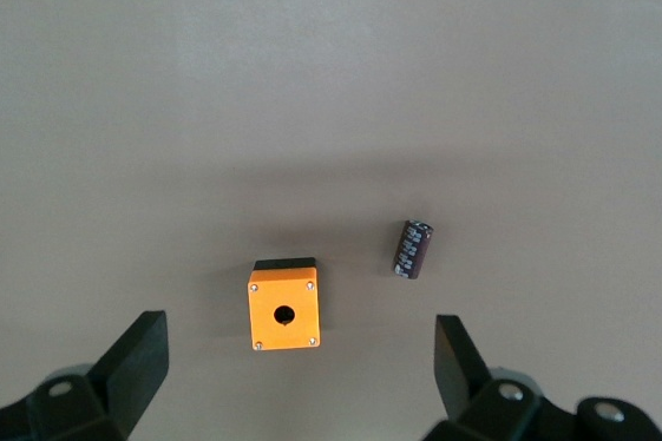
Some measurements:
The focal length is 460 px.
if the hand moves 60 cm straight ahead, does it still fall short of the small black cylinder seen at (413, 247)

No.

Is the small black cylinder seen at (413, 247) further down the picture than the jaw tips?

No.

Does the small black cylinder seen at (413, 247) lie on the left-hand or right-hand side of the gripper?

Right.

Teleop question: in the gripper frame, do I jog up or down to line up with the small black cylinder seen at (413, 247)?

Down.

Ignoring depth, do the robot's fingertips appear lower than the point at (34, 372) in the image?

No.

